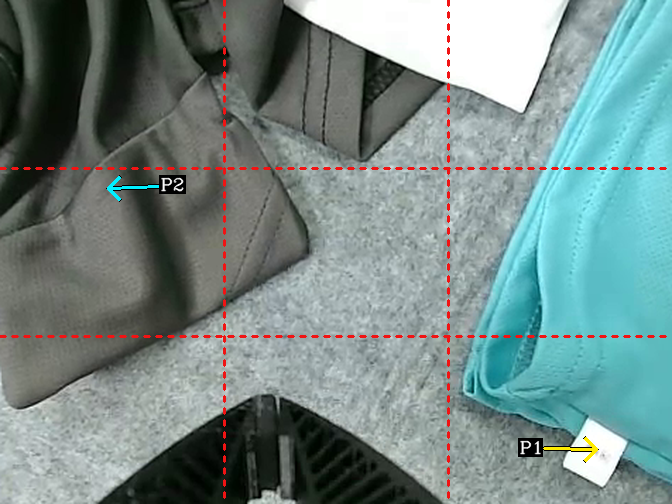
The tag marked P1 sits 7.3 in from the camera.
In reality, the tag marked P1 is 0.6 in wide.
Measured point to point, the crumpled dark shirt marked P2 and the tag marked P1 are 6.2 in apart.
